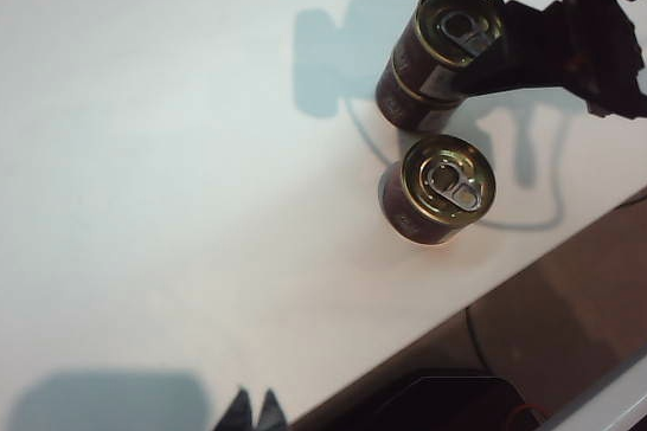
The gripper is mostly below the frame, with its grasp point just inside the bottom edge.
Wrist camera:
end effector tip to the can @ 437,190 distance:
0.213 m
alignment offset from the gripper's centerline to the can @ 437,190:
0.077 m right, 0.057 m down
